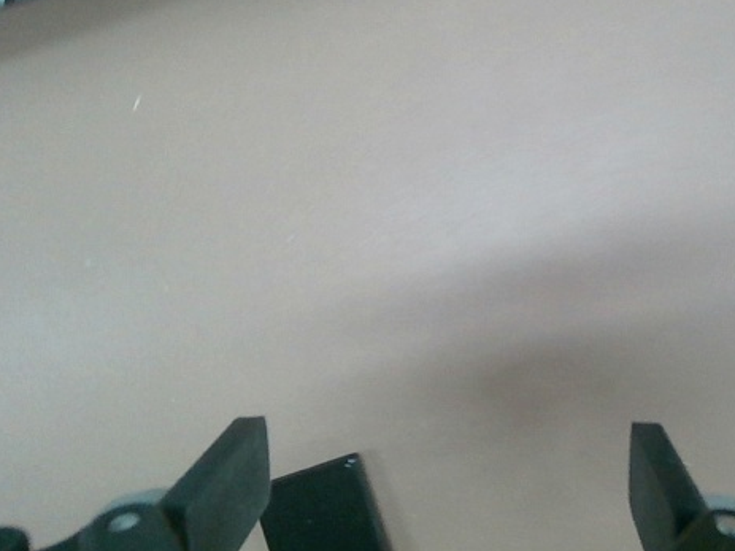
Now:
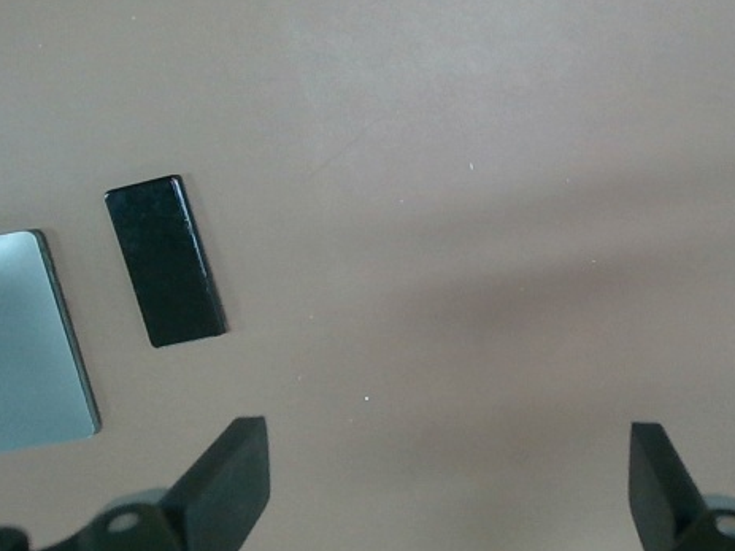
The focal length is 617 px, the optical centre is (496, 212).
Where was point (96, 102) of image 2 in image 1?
[242, 352]
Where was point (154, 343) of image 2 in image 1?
out of view
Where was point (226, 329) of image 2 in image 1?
out of view
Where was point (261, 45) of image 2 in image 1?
[473, 251]
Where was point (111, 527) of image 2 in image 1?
on the gripper
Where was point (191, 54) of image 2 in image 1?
[374, 274]
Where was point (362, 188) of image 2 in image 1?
hidden
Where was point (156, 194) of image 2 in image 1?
[328, 480]
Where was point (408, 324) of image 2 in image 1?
out of view
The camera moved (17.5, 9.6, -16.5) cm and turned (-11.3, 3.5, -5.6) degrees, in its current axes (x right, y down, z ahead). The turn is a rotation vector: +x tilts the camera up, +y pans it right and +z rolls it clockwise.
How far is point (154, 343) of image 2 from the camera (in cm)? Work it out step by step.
In image 1: out of view, so can't triangulate
Depth ≈ 59.4 cm
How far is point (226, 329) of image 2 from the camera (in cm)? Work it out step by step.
In image 1: out of view, so can't triangulate
Depth ≈ 59.3 cm
